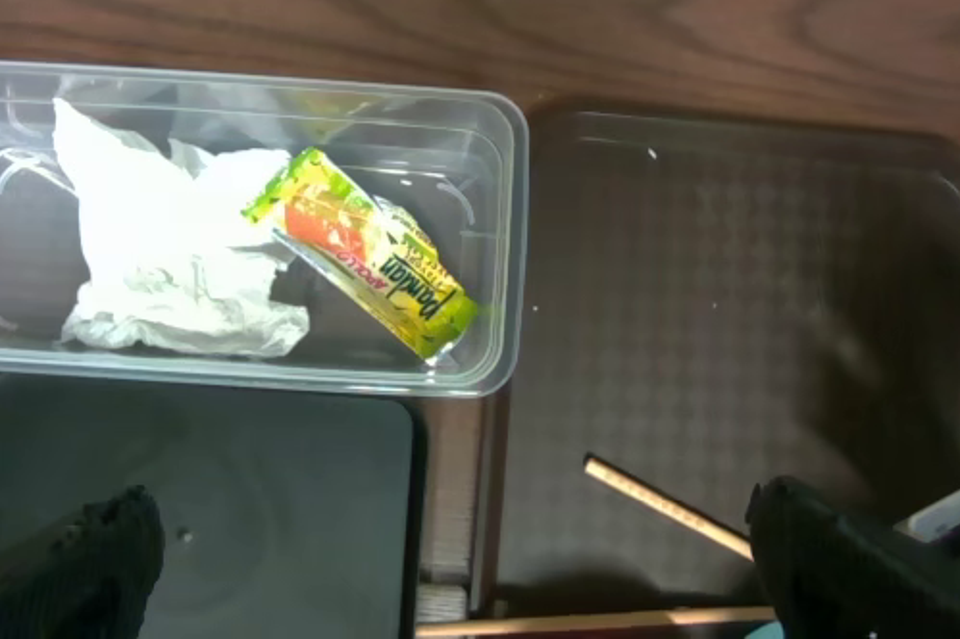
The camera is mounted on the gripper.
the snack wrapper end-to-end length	13 cm
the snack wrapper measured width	6 cm
